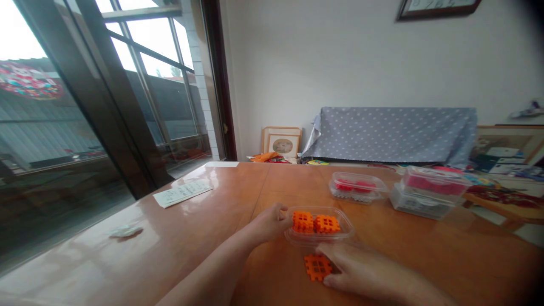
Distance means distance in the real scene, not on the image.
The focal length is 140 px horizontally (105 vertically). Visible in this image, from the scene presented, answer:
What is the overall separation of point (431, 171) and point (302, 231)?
0.47 m

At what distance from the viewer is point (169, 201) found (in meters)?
0.52

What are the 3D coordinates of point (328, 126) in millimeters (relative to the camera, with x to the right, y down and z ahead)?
(547, -404, 1331)

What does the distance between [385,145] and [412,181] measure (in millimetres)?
1248

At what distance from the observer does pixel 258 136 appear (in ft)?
5.62

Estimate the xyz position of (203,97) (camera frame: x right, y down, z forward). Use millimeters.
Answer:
(-698, -791, 1355)

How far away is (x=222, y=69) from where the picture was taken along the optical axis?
1222mm

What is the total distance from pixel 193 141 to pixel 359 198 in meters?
2.15

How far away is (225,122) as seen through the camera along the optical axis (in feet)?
4.66

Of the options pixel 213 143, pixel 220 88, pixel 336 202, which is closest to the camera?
pixel 336 202

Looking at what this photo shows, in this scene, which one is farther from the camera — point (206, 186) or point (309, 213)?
point (206, 186)

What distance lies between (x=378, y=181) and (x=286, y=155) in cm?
113.3

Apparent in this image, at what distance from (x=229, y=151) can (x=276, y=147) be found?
0.59 metres

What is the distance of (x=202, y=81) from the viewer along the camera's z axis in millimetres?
1281

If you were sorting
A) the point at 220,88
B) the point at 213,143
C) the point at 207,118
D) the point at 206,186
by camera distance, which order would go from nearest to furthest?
the point at 206,186 < the point at 220,88 < the point at 207,118 < the point at 213,143

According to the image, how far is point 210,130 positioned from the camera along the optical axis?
1540 mm

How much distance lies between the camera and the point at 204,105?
1.39 m

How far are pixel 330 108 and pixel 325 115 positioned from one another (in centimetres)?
8.7

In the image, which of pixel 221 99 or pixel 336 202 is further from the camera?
pixel 221 99

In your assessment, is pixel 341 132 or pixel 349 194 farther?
pixel 341 132

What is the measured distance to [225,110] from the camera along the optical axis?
135.6 centimetres

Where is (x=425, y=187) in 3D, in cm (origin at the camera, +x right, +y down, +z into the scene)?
(45.9, 12.0, 41.0)

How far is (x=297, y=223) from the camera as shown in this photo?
36.2 centimetres
